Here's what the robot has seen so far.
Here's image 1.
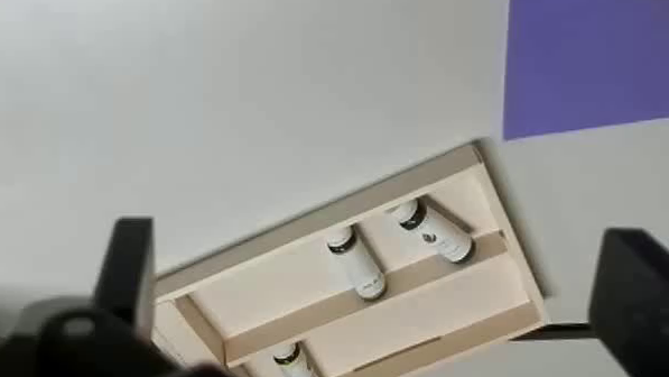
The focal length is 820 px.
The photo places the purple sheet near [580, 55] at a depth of 0.580 m.
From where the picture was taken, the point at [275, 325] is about 0.682 m away.
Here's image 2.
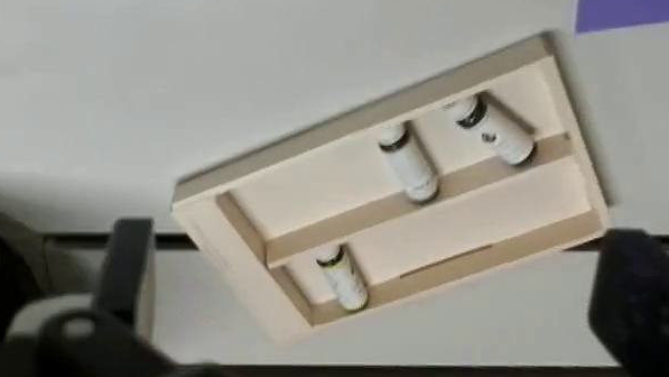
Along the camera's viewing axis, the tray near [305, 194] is 0.637 m out.
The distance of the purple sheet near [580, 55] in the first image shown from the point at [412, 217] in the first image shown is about 0.160 m.
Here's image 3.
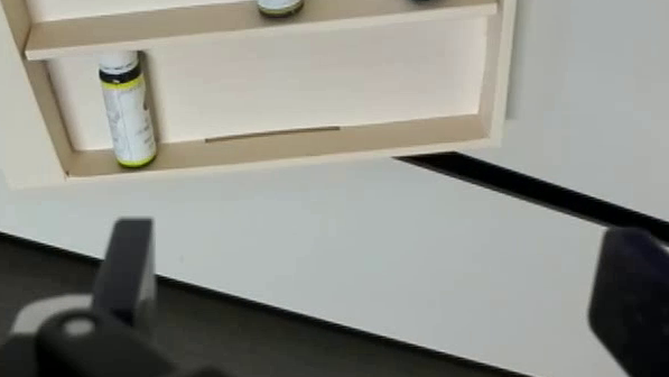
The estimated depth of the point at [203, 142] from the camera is 0.480 m.
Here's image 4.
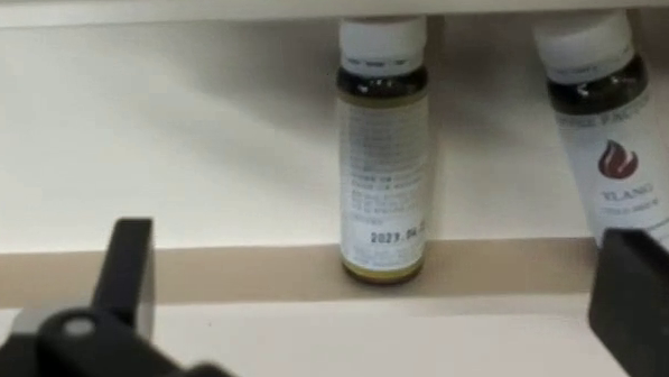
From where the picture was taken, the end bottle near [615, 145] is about 0.222 m away.
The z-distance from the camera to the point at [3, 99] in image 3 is 0.426 m.
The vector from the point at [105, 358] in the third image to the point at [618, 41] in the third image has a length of 0.416 m.
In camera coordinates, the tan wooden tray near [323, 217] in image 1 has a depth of 0.618 m.
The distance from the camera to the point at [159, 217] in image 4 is 0.247 m.
